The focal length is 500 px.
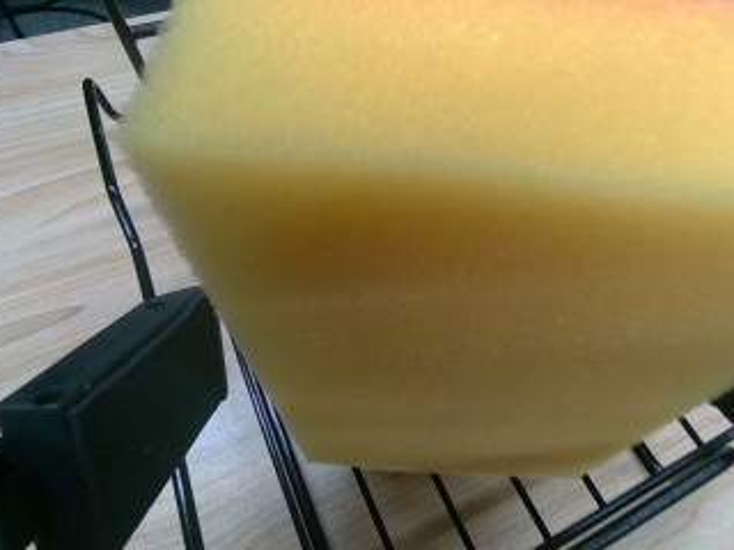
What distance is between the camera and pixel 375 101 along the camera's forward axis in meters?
0.038

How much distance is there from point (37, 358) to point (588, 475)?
19.2 cm

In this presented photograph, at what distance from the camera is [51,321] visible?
0.192m

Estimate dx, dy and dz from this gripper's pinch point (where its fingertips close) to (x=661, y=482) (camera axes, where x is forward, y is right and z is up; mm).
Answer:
(8, 54, -46)

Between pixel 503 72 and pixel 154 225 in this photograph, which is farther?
pixel 154 225

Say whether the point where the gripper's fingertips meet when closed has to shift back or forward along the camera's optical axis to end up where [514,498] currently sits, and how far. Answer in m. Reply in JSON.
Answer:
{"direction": "forward", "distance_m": 0.042}

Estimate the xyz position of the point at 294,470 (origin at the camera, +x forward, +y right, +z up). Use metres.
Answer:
(0.161, -0.022, -0.062)

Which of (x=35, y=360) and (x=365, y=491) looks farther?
(x=35, y=360)

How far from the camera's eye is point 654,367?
60 millimetres

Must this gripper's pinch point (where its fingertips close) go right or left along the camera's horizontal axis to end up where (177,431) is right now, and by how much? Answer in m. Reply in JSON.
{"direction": "left", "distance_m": 0.049}

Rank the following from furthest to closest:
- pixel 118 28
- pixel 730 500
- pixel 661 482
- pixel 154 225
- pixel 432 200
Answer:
1. pixel 154 225
2. pixel 118 28
3. pixel 730 500
4. pixel 661 482
5. pixel 432 200

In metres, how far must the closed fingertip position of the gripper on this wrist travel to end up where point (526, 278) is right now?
0.071

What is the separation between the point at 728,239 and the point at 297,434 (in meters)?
0.073

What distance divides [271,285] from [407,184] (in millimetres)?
16

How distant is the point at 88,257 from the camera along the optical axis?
0.206 meters

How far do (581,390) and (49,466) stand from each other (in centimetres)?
6.8

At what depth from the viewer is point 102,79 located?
262 mm

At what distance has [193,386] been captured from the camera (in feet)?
0.269

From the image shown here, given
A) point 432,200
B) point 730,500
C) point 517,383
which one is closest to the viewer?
point 432,200

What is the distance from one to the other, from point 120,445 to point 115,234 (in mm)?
166

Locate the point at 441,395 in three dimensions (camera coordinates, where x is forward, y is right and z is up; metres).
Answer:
(0.064, 0.010, -0.016)

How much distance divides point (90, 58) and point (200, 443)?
0.215 metres

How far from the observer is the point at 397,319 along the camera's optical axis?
4.8 centimetres

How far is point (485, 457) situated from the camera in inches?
4.21

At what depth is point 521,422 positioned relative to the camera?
0.084 metres

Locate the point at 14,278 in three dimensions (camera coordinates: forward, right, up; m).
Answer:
(0.202, -0.133, -0.001)

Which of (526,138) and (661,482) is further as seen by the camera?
(661,482)
